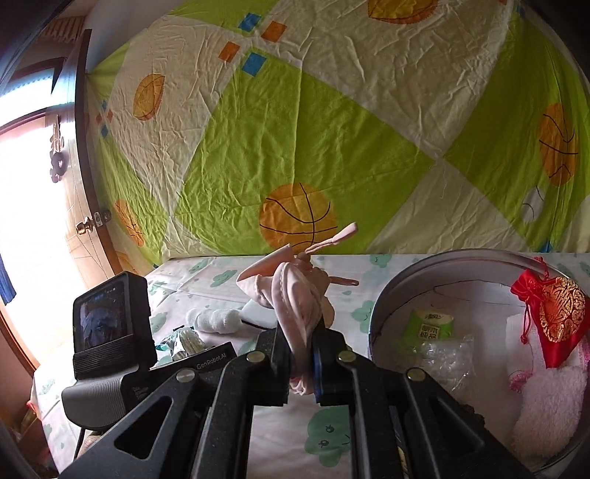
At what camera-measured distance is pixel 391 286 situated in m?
0.211

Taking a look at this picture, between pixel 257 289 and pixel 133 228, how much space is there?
673 millimetres

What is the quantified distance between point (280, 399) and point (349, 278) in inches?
11.97

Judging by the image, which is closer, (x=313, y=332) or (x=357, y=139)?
(x=313, y=332)

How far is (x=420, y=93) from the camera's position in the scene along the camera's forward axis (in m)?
0.226

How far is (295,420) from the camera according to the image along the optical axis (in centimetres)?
15.8

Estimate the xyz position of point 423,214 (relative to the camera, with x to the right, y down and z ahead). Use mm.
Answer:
(211, -66, 333)

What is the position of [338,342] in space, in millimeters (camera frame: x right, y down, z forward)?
(17, 37, 90)

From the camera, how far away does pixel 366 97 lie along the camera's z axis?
25.6 centimetres

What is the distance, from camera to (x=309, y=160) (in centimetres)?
33.0

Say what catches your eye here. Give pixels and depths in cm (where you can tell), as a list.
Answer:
- round tin (372, 324): 16.9 cm
- green tissue pack (430, 324): 18.1 cm
- red drawstring pouch (553, 313)
- crumpled pink cloth (295, 295): 10.4 cm
- fluffy pink towel (546, 409)

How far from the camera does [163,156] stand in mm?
412

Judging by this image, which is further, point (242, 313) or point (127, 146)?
point (127, 146)

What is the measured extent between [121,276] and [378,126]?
0.349 meters

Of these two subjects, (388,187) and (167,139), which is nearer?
(388,187)

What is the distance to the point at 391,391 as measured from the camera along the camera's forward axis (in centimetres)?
6.2

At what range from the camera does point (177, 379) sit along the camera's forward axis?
0.203 ft

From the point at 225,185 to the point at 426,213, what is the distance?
1.188ft
